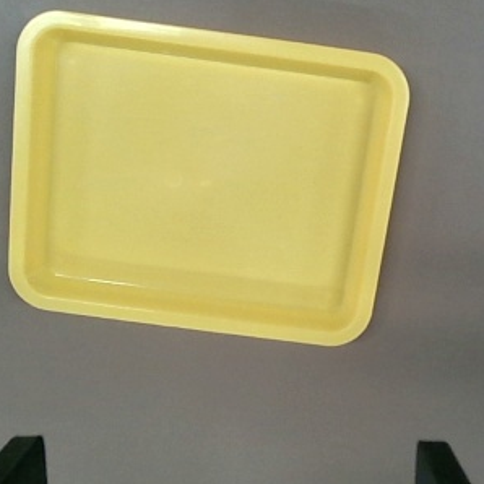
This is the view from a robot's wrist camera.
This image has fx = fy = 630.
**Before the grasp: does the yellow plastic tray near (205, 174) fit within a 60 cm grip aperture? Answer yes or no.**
Yes.

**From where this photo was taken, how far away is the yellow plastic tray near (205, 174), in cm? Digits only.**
57.2

